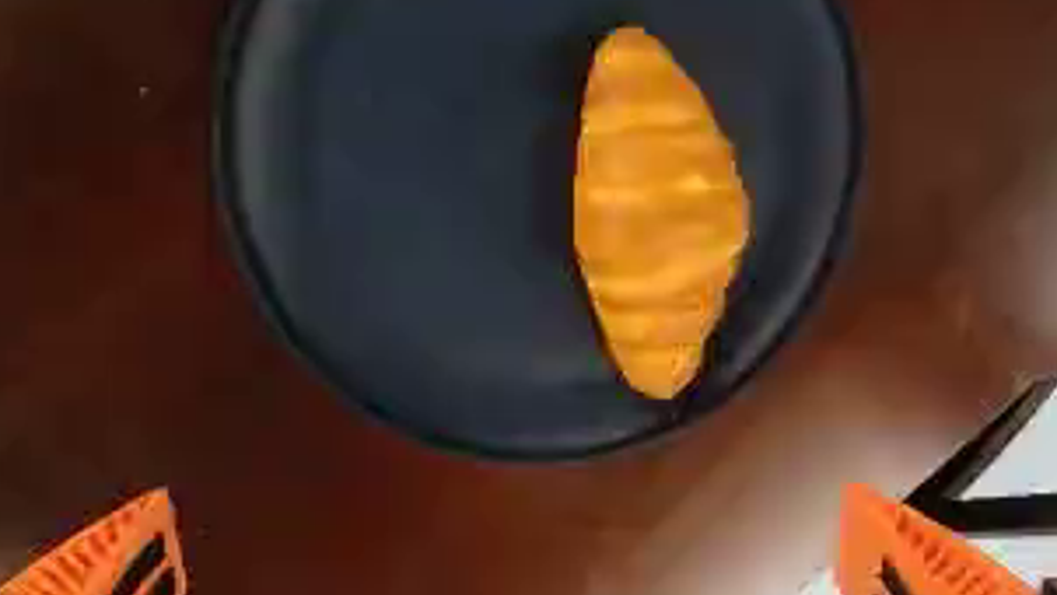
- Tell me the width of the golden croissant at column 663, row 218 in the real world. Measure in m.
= 0.066
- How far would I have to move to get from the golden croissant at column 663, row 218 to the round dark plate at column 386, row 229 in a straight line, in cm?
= 11.5
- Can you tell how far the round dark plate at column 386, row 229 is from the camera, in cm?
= 34.8
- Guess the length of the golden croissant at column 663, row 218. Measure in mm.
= 138
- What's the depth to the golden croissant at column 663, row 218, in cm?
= 31.0
